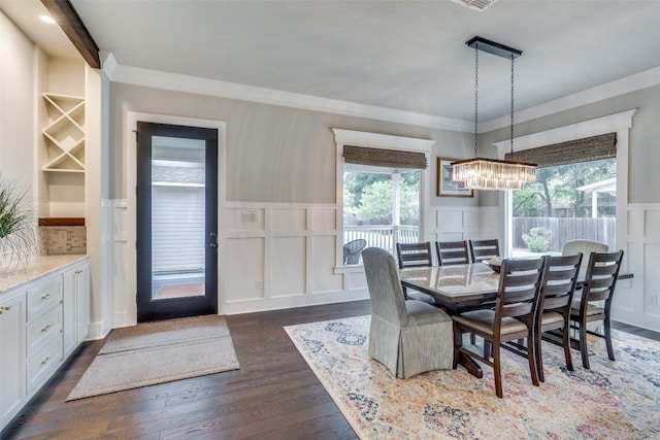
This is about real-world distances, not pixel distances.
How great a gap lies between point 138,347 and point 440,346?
8.85 feet

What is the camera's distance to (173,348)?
9.98 feet

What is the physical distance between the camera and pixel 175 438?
1.88 m

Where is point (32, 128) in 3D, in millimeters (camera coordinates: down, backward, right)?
(-857, -3088, -2779)

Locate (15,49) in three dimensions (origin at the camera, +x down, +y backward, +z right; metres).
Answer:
(-1.44, -2.80, -2.66)

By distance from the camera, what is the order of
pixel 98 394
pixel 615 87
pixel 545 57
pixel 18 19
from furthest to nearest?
pixel 615 87 > pixel 545 57 > pixel 18 19 > pixel 98 394

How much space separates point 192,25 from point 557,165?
470 centimetres

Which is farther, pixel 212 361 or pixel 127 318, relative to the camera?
pixel 127 318

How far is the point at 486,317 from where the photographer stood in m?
2.57

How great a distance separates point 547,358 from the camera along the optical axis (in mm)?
2883

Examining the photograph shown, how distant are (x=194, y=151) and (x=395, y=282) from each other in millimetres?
2826

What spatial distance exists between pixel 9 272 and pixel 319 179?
10.4 feet

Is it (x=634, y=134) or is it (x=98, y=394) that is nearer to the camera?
(x=98, y=394)

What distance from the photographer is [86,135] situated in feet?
10.5

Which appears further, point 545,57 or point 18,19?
point 545,57

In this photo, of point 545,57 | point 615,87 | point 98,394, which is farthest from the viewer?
point 615,87

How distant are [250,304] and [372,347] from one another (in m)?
1.88

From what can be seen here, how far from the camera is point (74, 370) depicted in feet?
8.67

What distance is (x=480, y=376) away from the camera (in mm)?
2520

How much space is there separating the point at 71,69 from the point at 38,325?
2635 mm

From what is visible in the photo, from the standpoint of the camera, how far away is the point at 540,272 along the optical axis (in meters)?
2.39

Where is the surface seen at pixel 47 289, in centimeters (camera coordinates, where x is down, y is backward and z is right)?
(49, -236, -201)

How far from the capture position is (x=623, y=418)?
6.69 feet
